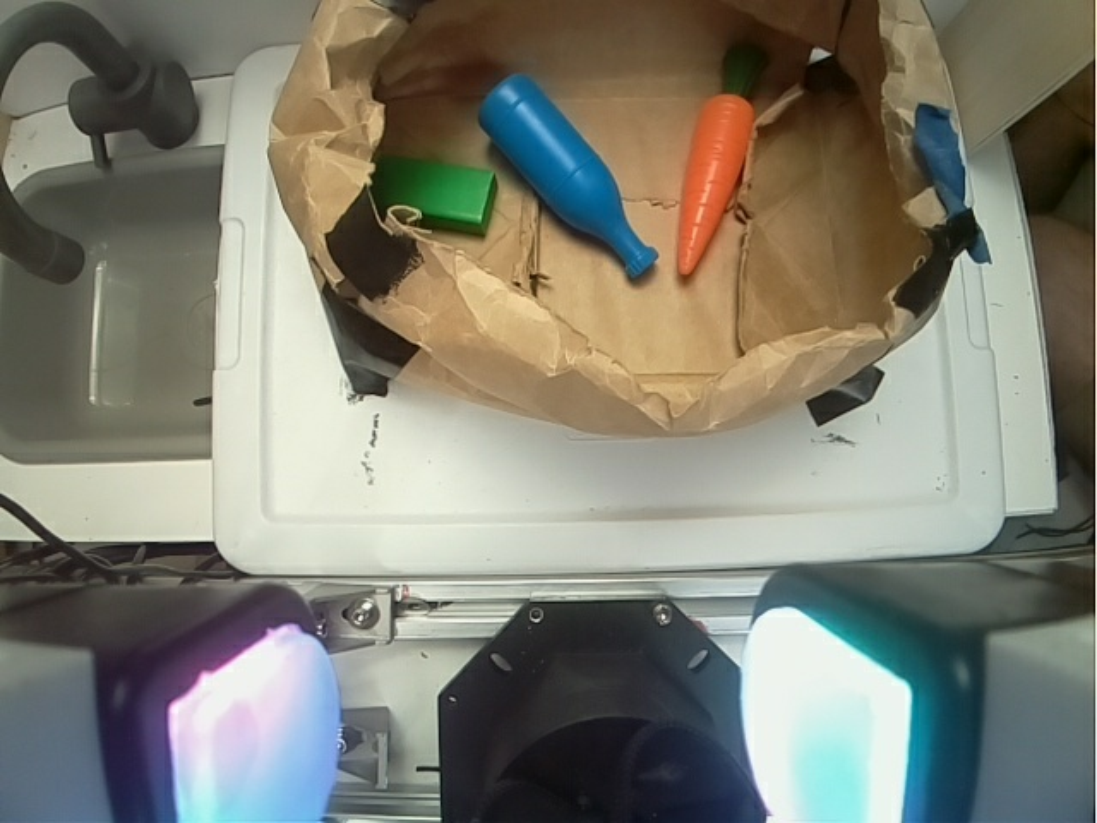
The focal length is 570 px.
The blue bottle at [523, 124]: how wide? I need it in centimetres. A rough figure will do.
3 centimetres
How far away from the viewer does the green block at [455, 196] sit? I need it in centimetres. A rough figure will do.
28 centimetres
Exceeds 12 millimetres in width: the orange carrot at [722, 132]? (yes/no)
Yes
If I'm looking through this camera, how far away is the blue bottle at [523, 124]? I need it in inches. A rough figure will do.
10 inches
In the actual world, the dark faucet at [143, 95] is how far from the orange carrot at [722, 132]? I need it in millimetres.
314 millimetres
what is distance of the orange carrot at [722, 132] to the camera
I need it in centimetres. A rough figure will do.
28 centimetres
